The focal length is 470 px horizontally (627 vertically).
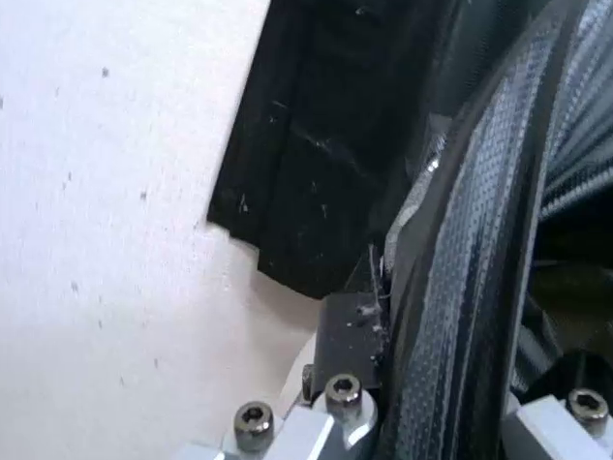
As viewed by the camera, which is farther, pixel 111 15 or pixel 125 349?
pixel 125 349

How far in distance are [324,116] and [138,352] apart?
0.735 feet

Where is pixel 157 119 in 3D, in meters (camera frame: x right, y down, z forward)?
(-0.114, -0.064, 0.380)

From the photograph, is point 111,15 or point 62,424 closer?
point 111,15

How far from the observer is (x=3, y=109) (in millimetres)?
357

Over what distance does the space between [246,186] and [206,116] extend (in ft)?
0.17

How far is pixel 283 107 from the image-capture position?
386mm

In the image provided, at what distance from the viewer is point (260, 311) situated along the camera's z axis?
17.54 inches

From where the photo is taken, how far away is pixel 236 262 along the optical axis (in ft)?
1.41

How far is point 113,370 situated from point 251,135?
198 mm

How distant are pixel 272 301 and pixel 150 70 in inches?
7.10

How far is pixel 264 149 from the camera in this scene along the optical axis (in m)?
0.39

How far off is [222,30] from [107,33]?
81 millimetres

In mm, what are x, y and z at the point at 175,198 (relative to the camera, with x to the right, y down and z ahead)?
(-106, -19, 401)

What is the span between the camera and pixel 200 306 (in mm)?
432

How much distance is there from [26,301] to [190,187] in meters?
0.14

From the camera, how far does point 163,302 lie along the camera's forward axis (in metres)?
0.42

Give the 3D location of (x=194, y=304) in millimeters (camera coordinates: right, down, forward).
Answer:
(-98, 50, 430)

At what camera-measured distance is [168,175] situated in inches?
15.52

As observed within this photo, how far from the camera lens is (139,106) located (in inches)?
14.75
